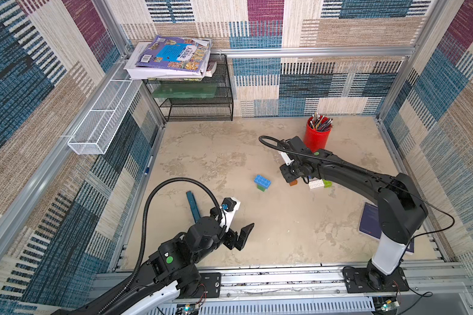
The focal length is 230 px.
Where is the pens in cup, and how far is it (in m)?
(320, 123), 1.039 m
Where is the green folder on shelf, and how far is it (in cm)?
(158, 90), 100.4 cm
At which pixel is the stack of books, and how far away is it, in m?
(164, 58), 0.806 m
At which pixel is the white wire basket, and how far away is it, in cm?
(95, 133), 72.0 cm
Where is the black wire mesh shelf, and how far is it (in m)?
(208, 97), 0.961 m
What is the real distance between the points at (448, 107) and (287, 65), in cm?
63.2
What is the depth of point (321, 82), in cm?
112.0
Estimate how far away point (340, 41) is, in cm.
95.0
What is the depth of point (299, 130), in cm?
119.1
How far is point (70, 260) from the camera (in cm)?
67.6
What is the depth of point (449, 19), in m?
0.81
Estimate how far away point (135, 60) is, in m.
0.82
